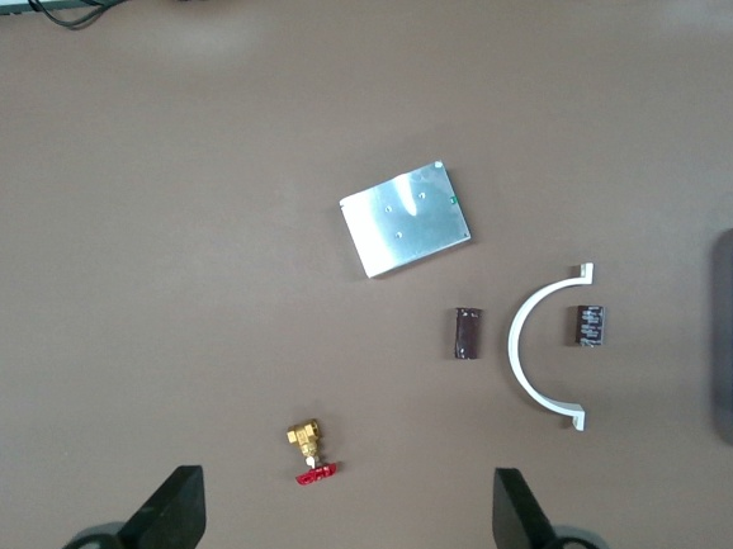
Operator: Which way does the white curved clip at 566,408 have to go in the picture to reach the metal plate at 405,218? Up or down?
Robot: up
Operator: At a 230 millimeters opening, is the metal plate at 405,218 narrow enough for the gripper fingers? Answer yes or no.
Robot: yes
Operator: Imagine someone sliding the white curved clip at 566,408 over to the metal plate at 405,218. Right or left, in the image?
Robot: left
